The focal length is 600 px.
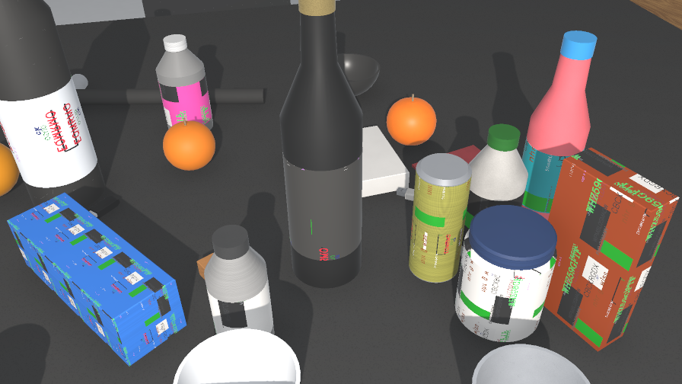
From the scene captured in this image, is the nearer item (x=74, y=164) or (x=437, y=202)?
(x=437, y=202)

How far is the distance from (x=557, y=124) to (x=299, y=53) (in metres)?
0.610

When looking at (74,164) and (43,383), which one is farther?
(74,164)

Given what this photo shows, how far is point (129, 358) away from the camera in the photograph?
548 millimetres

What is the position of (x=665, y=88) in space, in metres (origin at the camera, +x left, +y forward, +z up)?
(-0.527, 0.973, 0.168)

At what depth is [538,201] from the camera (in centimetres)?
65.4

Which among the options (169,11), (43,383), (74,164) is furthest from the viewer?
(169,11)

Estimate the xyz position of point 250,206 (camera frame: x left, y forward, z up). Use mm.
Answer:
(113, 741, -17)

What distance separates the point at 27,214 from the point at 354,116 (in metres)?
0.368

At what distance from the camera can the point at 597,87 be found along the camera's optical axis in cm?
98.0

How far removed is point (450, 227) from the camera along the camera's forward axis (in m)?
0.583

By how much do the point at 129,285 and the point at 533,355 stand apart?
0.355 m

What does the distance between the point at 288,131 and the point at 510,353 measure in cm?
26.0

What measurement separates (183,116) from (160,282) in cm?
36.0

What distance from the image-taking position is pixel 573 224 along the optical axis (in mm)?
532

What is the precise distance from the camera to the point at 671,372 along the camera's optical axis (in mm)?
540

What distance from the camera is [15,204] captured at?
75.0cm

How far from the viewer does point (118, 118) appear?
0.919 metres

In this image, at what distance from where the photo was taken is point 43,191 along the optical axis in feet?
2.343

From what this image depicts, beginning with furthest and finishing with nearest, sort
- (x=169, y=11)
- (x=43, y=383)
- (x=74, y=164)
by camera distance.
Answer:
(x=169, y=11) → (x=74, y=164) → (x=43, y=383)

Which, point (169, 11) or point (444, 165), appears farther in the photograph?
point (169, 11)

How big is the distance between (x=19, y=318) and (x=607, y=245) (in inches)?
22.10

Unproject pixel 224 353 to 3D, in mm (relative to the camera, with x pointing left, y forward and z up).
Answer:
(92, 469, -127)
